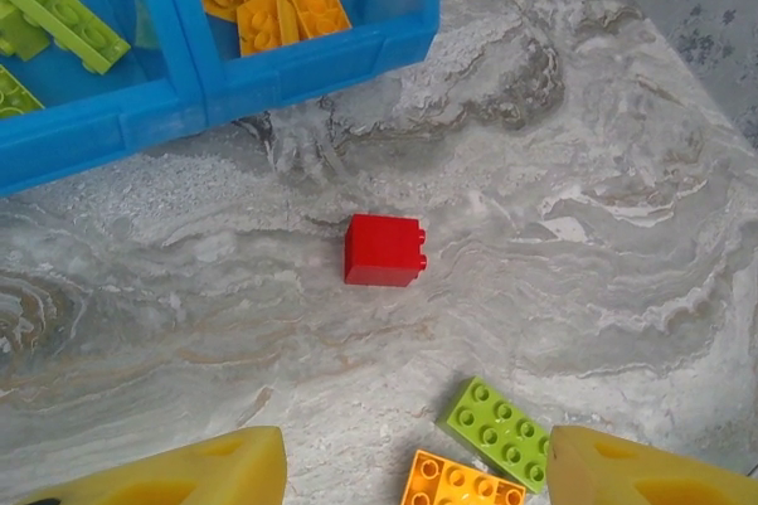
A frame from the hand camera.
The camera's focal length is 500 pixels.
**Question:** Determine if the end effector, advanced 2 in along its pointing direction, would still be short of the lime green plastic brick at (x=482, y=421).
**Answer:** yes

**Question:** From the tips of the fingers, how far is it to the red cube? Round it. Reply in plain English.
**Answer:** The red cube sits 7 in from the gripper's fingertips.

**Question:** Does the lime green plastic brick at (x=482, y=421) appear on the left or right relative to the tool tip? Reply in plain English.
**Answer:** Horizontally, the lime green plastic brick at (x=482, y=421) is offset from the gripper to the right.

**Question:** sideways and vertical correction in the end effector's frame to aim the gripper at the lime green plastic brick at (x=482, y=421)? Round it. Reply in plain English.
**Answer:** In the gripper's own frame, pointing the fingers straight at the lime green plastic brick at (x=482, y=421) calls for a shift of 1 in right and 5 in down.

